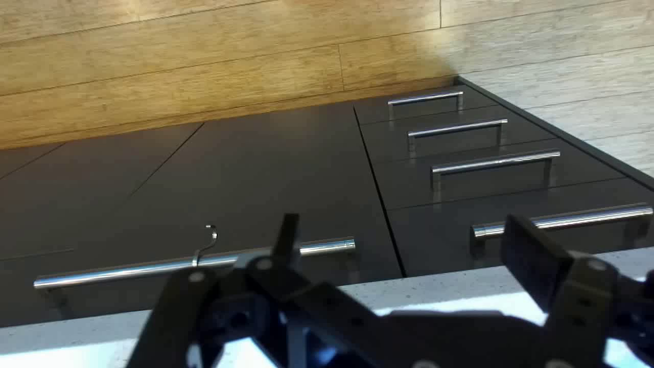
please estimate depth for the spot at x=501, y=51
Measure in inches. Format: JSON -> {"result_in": 42.8}
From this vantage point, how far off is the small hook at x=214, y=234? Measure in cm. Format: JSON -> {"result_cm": 48.2}
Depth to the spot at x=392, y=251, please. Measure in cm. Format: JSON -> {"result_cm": 40.6}
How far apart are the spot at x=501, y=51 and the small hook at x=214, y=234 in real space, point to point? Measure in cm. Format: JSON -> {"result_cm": 99.3}
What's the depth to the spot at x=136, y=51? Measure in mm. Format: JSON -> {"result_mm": 1070}
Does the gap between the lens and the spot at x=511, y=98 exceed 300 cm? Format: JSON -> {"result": false}
